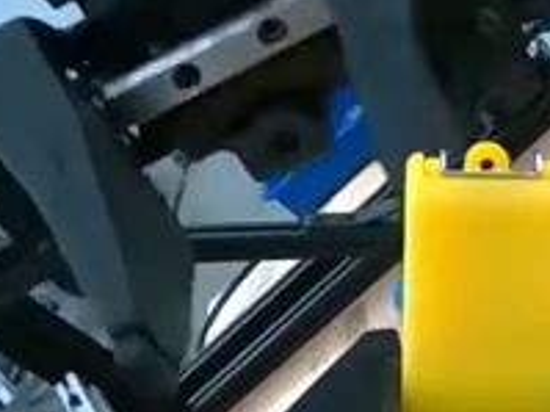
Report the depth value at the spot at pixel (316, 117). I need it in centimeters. 20.9 cm
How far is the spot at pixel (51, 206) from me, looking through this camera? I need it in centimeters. 15.2 cm
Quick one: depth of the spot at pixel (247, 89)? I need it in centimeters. 20.1 cm
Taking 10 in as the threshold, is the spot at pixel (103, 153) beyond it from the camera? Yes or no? no
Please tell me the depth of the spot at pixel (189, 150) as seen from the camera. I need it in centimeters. 20.9 cm
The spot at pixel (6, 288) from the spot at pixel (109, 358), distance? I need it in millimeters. 468 mm
